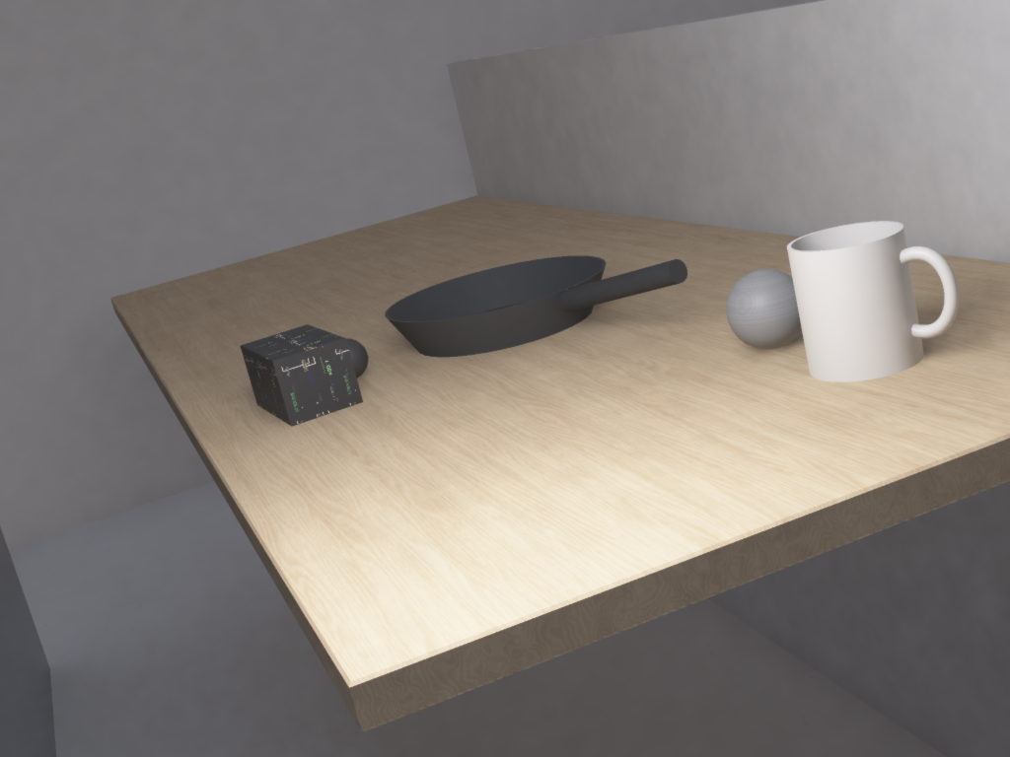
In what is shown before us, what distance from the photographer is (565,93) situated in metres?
2.082

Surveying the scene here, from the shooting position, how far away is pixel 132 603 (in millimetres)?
2744

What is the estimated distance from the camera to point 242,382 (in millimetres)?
1488

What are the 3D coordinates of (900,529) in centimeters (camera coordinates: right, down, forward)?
(45.1, 17.3, 155.3)

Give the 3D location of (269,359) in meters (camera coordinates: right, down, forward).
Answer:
(-0.216, -0.018, 1.250)

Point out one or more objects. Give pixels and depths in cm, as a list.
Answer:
- box (302, 374): 125.2 cm
- ball (763, 309): 109.8 cm

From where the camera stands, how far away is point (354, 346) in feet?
4.468

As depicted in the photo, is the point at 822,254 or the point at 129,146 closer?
the point at 822,254

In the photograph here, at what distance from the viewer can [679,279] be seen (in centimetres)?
120.2

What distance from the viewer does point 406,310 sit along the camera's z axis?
4.876 feet

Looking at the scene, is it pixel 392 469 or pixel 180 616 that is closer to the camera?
pixel 392 469

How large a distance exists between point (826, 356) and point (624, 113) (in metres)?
0.967

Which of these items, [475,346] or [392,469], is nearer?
[392,469]

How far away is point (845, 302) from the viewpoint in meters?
0.985

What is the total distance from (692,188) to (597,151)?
0.960 feet

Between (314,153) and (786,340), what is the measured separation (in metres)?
2.475

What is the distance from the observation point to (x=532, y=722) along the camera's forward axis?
1912 millimetres

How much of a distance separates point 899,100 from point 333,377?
60.6cm
